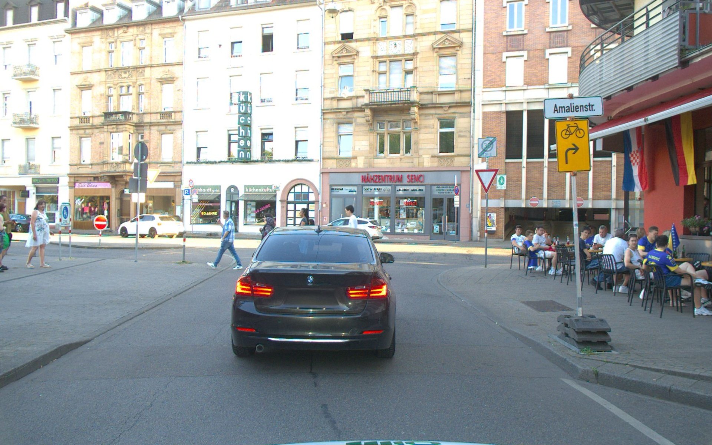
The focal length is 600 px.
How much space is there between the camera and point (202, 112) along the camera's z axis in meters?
46.1

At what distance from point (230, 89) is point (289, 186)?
8683 millimetres

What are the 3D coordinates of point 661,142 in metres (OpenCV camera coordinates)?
(6.70, -1.63, 13.42)

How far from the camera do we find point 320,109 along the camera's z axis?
140 feet

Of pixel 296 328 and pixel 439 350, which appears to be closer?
pixel 296 328

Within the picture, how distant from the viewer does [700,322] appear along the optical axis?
8.84 metres

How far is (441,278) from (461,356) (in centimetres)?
843

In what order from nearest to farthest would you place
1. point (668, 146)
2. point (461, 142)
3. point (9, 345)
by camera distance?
point (9, 345) < point (668, 146) < point (461, 142)

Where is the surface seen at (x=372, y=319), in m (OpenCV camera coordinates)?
(0.11, 0.94, 5.90)

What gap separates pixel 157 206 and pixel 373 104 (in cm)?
2178

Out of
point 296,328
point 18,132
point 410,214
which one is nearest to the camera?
point 296,328

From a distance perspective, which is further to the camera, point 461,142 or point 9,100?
point 9,100

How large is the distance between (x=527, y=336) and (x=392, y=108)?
33489 millimetres

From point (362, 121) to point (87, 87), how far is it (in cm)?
2469

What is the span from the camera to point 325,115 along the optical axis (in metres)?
42.5

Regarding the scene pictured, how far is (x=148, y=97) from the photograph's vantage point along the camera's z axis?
47660 millimetres

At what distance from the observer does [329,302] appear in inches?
230

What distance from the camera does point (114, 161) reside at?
48066 millimetres

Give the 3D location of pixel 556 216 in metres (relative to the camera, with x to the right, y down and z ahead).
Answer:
(17.47, -0.24, 53.85)

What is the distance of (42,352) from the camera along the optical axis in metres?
6.53

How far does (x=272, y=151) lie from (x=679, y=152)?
40.5 meters

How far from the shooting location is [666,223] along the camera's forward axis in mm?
13221

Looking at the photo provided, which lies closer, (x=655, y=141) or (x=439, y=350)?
(x=439, y=350)
